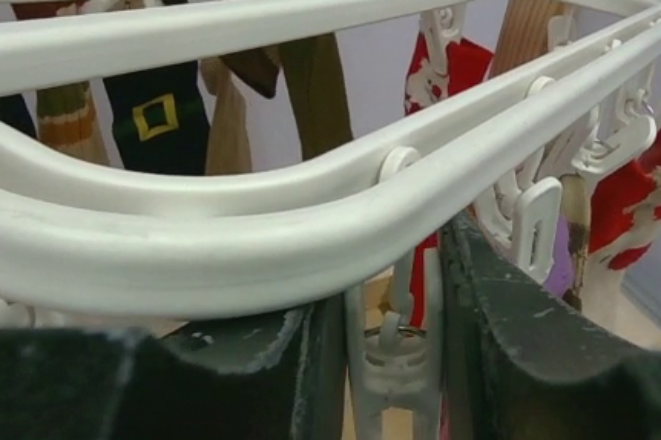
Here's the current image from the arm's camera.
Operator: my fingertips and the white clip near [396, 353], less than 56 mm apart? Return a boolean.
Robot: True
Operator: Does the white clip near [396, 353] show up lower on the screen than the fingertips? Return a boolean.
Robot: True
